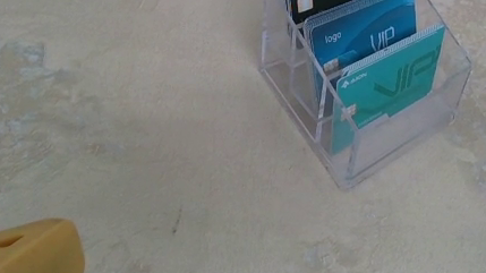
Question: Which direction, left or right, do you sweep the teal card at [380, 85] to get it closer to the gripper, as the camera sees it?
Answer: Left.

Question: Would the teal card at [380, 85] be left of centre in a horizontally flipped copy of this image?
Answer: Yes.

